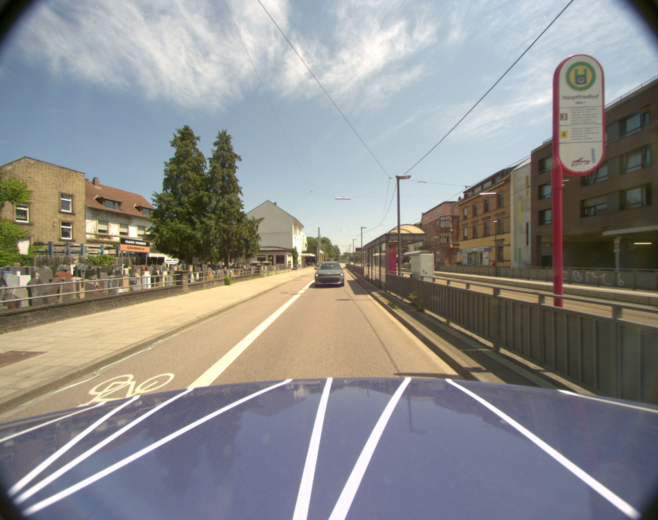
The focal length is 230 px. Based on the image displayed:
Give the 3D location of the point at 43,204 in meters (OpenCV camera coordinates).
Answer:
(-29.90, -6.08, 24.12)

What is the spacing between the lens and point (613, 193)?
1920 centimetres

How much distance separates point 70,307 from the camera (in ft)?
19.3

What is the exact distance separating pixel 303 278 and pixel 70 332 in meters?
18.0

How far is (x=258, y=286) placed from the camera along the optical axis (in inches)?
604

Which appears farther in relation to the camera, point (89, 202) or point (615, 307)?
point (89, 202)

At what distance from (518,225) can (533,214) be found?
287cm

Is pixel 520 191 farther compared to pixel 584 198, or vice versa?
pixel 520 191

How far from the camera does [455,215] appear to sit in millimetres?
49609

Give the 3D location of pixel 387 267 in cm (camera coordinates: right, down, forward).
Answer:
(254, 22, 1020)

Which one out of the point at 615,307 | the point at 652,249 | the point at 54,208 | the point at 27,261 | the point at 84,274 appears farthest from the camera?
the point at 54,208

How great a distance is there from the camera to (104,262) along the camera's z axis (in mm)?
19789

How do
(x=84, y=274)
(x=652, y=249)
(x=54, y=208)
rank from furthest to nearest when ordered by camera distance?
(x=54, y=208), (x=652, y=249), (x=84, y=274)

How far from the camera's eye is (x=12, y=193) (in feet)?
72.3

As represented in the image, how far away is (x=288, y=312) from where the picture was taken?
309 inches

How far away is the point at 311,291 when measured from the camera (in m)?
13.4

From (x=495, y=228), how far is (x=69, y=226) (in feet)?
184

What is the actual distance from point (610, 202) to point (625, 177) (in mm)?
2110

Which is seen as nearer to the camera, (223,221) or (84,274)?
(84,274)

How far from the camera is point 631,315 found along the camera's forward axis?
716 centimetres

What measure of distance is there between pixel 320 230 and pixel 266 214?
39.2 feet

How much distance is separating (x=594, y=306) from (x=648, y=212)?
653 inches

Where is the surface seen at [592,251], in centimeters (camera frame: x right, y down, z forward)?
(3017, -130, 2654)
